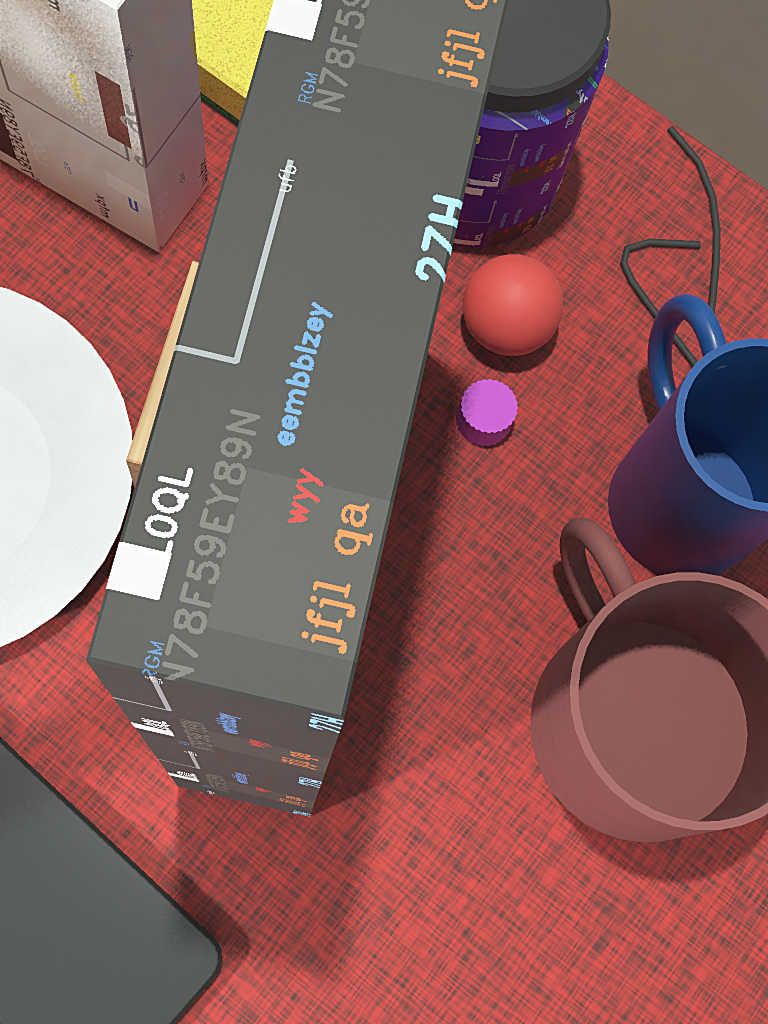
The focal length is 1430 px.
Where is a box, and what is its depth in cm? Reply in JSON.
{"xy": [294, 394], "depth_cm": 30.5}
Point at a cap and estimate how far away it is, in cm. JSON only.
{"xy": [486, 412], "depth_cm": 59.7}
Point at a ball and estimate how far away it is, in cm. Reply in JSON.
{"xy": [512, 305], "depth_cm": 58.6}
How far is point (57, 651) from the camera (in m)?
0.574
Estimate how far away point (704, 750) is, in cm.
57.9
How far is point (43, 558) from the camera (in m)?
0.574
